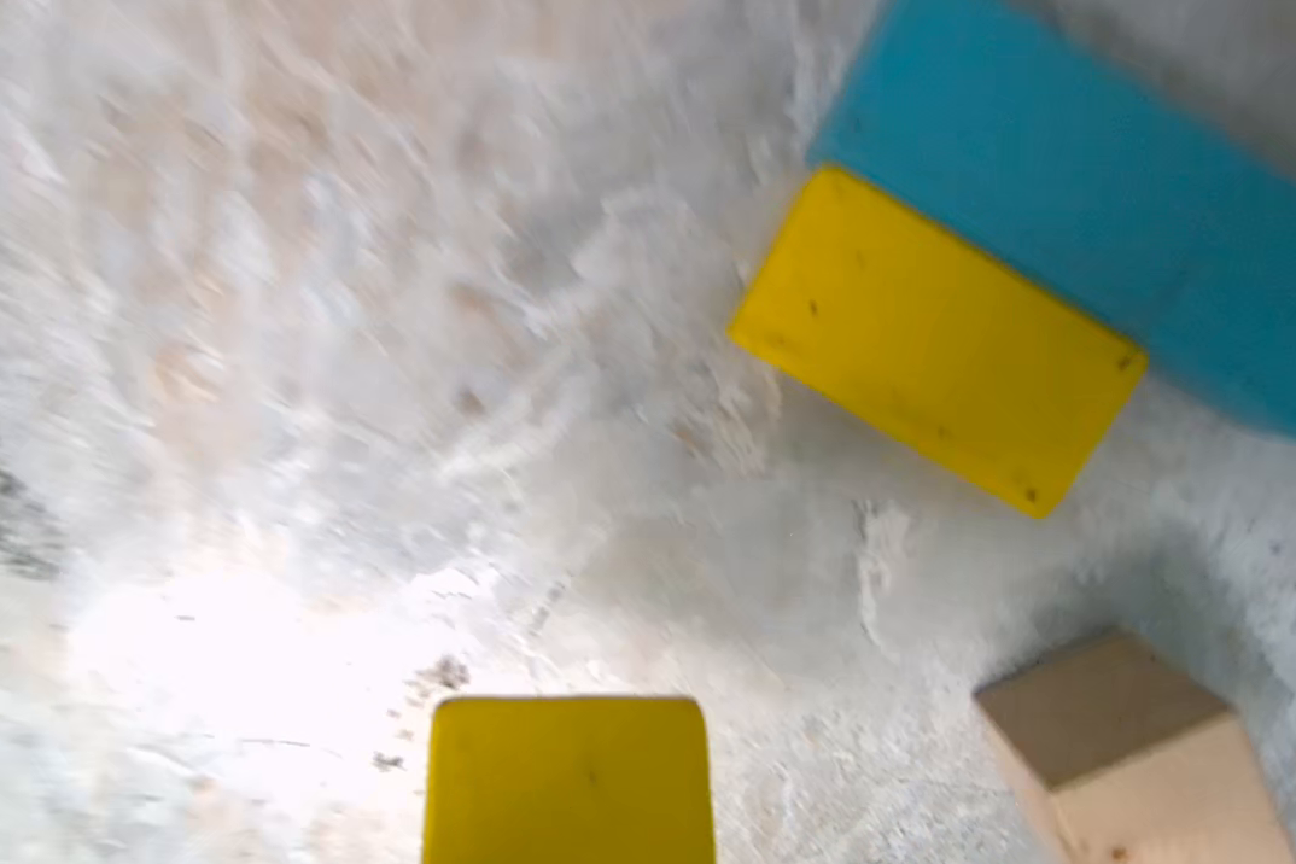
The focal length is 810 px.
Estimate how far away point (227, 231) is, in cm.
14.2
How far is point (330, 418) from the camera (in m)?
0.147
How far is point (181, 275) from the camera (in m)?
0.143
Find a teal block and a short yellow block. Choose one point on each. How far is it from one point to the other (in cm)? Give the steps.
Teal block: at (1010, 135), depth ≈ 12.2 cm
Short yellow block: at (882, 307), depth ≈ 12.8 cm
Difference in the image plane ≈ 2.9 cm
Depth difference = 12.8 - 12.2 = 0.6 cm
Distance = √(difference in the image plane² + depth difference²) = √(2.9² + 0.6²) = 3.0 cm
